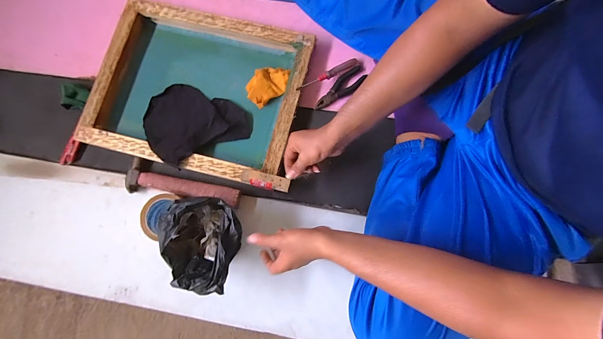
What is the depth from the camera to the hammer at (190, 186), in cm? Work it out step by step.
Edges: (127, 171), (237, 207)
Actual span across the line of sight ≈ 25.9 cm
Span in pixels = sqrt((237 - 127)^2 + (207 - 171)^2) = 116 px
Focal length ≈ 270 px
Distance from the camera = focal length * actual span / span in pixels = 270 * 25.9 / 116 = 60.3 cm
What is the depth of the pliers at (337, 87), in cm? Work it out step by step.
Edges: (316, 110), (366, 74)
Actual span across the line of sight ≈ 14.6 cm
Span in pixels = sqrt((366 - 316)^2 + (110 - 74)^2) = 62 px
Distance from the camera = focal length * actual span / span in pixels = 270 * 14.6 / 62 = 63.6 cm
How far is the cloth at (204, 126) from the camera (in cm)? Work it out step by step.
Edges: (143, 125), (252, 125)
Actual span across the line of sight ≈ 25.8 cm
Span in pixels = 252 - 143 = 109 px
Distance from the camera = focal length * actual span / span in pixels = 270 * 25.8 / 109 = 63.9 cm
